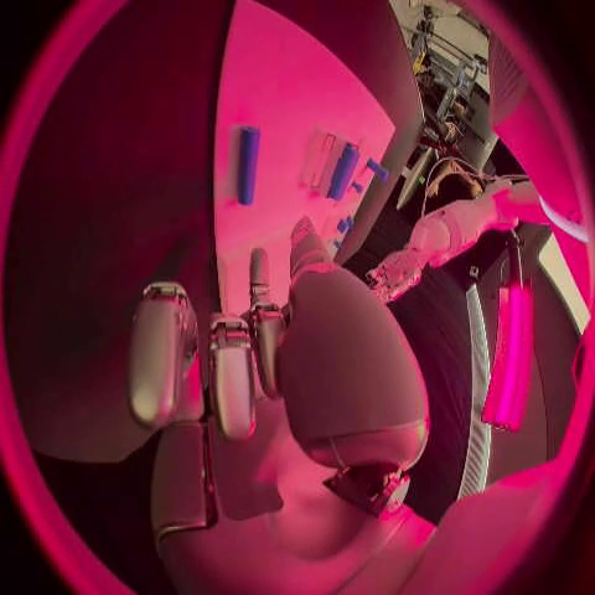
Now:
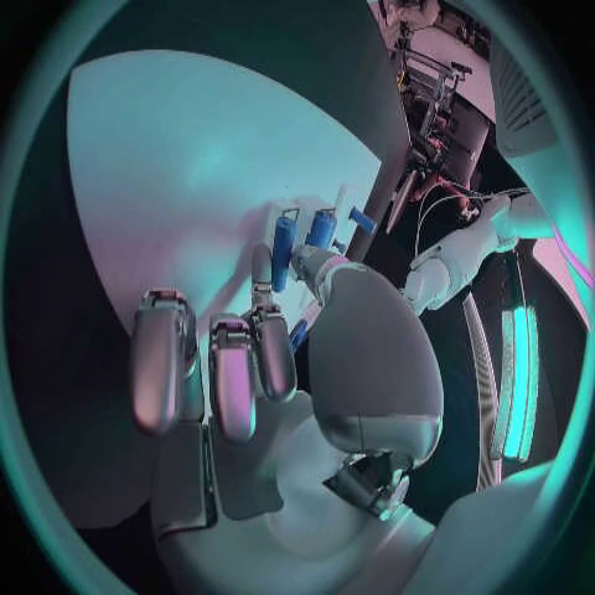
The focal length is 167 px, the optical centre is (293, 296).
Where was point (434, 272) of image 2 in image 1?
[436, 232]
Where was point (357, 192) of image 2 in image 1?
[373, 146]
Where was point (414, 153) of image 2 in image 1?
[428, 130]
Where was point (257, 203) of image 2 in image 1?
[309, 124]
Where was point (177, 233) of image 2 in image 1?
[264, 122]
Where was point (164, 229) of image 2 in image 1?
[258, 115]
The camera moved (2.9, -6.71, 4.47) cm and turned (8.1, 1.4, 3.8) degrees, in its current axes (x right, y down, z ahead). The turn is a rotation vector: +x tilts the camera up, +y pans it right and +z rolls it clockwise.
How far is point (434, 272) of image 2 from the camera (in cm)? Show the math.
Same point in image 1: (436, 232)
Lens distortion: too large to triangulate
Estimated depth ≈ 28.7 cm
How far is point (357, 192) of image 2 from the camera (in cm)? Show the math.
Same point in image 1: (373, 146)
Lens distortion: too large to triangulate
Estimated depth ≈ 23.6 cm
